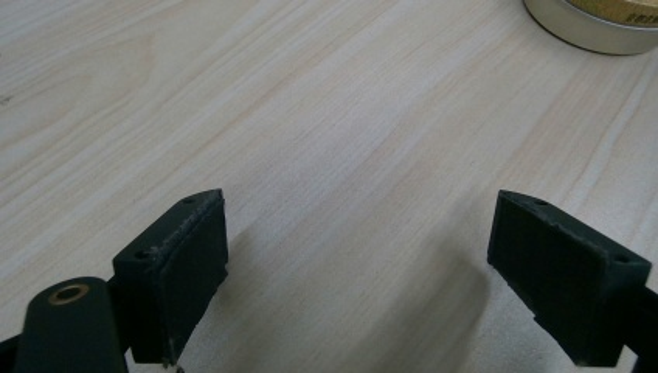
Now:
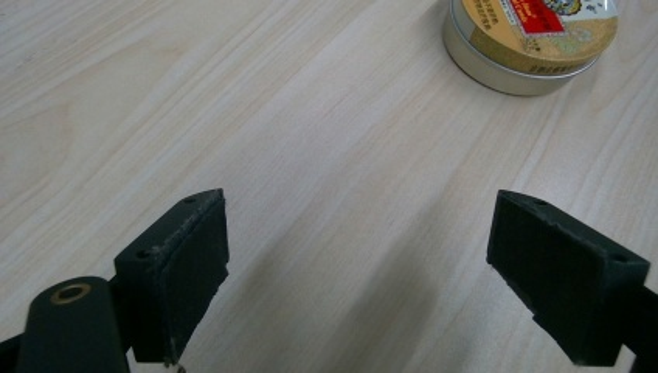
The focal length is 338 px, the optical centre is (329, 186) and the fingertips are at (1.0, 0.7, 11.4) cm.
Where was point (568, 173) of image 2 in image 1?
out of view
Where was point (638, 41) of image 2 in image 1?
out of view
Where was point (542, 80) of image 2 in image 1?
[639, 32]
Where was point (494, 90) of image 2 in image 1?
[578, 48]
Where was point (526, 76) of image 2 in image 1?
[621, 28]
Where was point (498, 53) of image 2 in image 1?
[591, 1]
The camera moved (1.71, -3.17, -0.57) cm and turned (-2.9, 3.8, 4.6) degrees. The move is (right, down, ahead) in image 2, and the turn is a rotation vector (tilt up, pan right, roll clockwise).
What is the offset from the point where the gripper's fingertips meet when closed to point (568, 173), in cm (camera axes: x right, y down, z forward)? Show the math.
Match in image 1: out of view, so can't triangulate
Estimated depth ≈ 14.3 cm
Right of the camera = (x − centre x) × depth ÷ focal length = (568 − 329) × 14.3 ÷ 338 = 10.1 cm
Down from the camera = (y − centre y) × depth ÷ focal length = (173 − 186) × 14.3 ÷ 338 = -0.6 cm
From the fingertips = (right, down, depth) − fingertips = (10.1, -0.6, 14.3) − (1.0, 0.7, 11.4) = (9.1, -1.3, 2.9) cm
Between the fingers? no
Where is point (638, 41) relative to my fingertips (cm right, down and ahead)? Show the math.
Match in image 1: out of view, so can't triangulate
Estimated depth ≈ 17.5 cm
Right of the camera = (x − centre x) × depth ÷ focal length = (638 − 329) × 17.5 ÷ 338 = 16.0 cm
Down from the camera = (y − centre y) × depth ÷ focal length = (41 − 186) × 17.5 ÷ 338 = -7.5 cm
From the fingertips = (right, down, depth) − fingertips = (16.0, -7.5, 17.5) − (1.0, 0.7, 11.4) = (15.0, -8.2, 6.1) cm
Between the fingers? no
